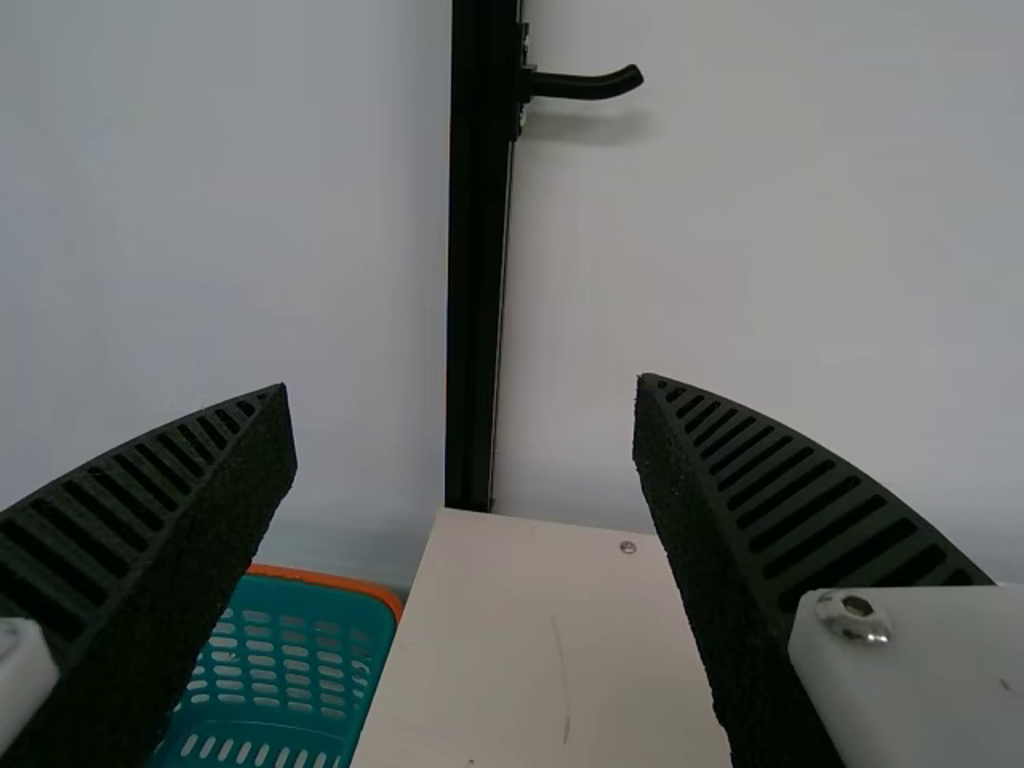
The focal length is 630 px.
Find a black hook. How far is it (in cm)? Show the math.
Position in the image: (586, 85)
Edges: (524, 85), (644, 81)
Apparent size = sqrt((644 - 524)^2 + (85 - 81)^2) = 120 px
True size: about 7.8 cm
Depth = focal length * true size / apparent size = 630 * 7.8 / 120 = 41.0 cm
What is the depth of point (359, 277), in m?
0.513
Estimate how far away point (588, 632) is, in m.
0.460
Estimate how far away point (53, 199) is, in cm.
50.2
